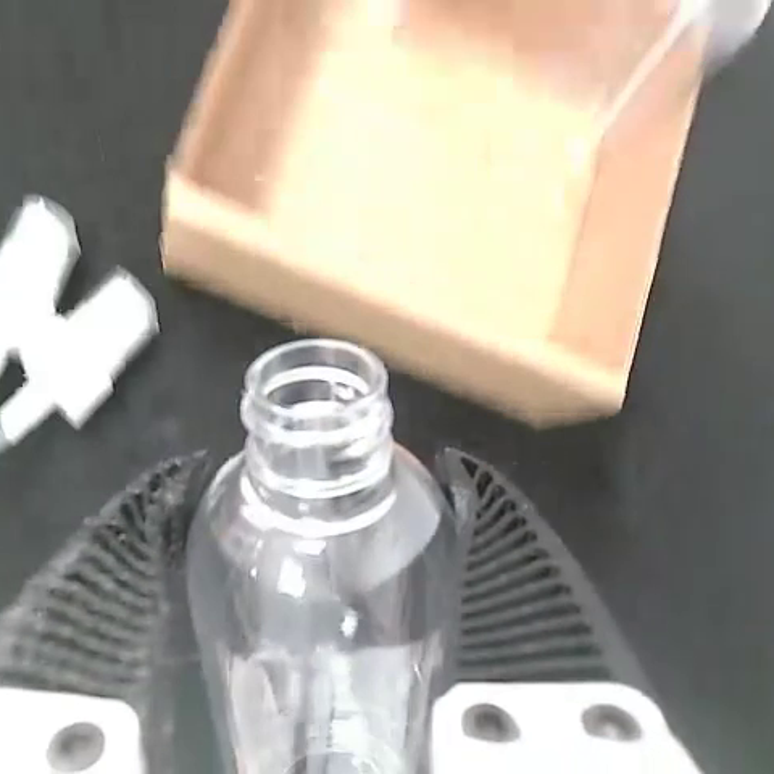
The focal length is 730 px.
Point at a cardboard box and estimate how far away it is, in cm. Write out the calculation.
Pixel: (365, 315)
Edges: (213, 51), (666, 218)
Size in pixels = √((666 - 213)² + (218 - 51)²) = 483 px
Actual size ≈ 15.8 cm
Depth = focal length × actual size / size in pixels = 730 × 15.8 / 483 = 23.9 cm
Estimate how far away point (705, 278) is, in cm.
31.3
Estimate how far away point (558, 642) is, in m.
0.092
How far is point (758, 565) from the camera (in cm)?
29.2
